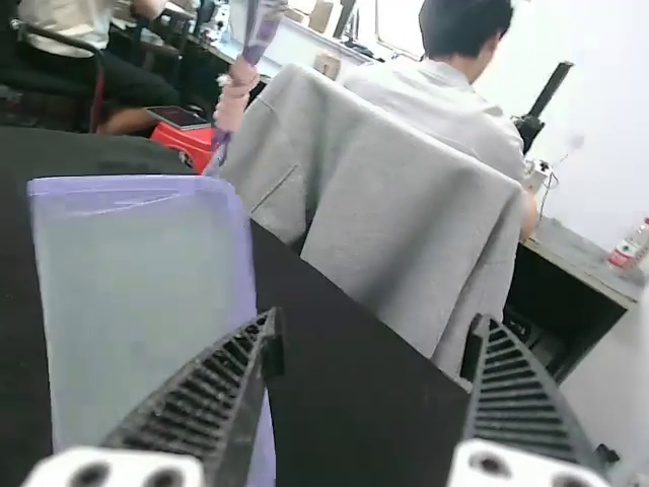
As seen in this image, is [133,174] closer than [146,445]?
No

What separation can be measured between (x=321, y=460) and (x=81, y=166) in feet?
1.594

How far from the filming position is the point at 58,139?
65.4cm

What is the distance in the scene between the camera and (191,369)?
0.100 meters

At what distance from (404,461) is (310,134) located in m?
0.498

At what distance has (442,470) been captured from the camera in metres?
0.415

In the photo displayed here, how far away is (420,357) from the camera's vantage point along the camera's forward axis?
0.547 meters

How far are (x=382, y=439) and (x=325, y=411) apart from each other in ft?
0.190

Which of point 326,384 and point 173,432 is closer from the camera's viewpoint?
point 173,432

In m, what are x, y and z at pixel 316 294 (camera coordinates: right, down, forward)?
(-0.004, 0.070, 0.576)

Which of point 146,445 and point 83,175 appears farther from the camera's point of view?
point 83,175

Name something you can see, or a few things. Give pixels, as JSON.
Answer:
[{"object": "grey jacket", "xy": [385, 233]}, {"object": "pouch", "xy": [143, 305]}]

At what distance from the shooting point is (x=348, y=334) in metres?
0.533

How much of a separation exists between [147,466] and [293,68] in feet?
2.366

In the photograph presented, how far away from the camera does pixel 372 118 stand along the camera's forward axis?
0.692 meters

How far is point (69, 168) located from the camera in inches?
23.55

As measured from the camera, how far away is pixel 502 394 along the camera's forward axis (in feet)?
0.316

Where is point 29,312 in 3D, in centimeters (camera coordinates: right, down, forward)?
(-24.0, 6.1, 38.2)
